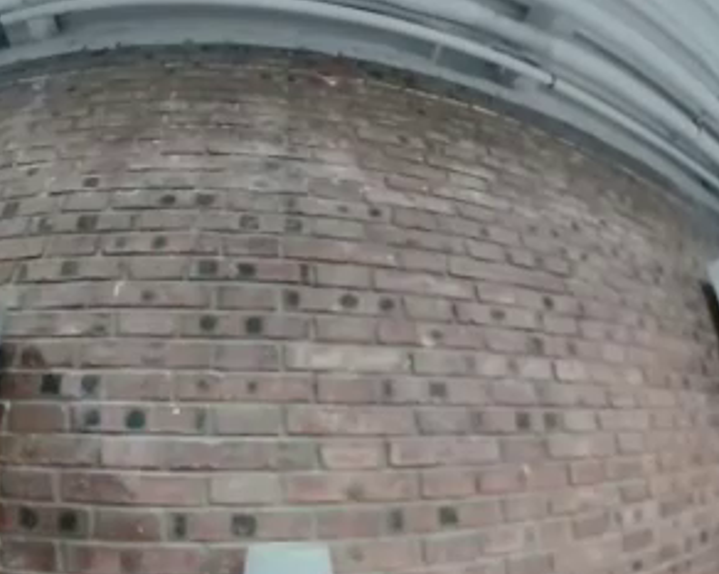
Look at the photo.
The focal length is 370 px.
I want to know how far the spot at pixel (392, 195) is from the camera.
Answer:
91.3cm
Where along the depth axis is the spot at pixel (552, 171), counting from the camera?
Answer:
121.9cm
Say whether the spot at pixel (77, 506) is located less than 20cm from the camera that shot this.
Answer:
No
Range to the spot at pixel (323, 304)?
Answer:
70.8cm
Find the depth of the spot at pixel (166, 511).
Answer:
44.1cm
For this image, determine the depth of the spot at pixel (572, 235).
Answer:
107.0cm
Can you tell how far the spot at pixel (318, 454) is from the camera?
Answer:
55.8cm
Measure the spot at pixel (572, 235) to the spot at pixel (323, 304), straight line.
Answer:
79.6cm
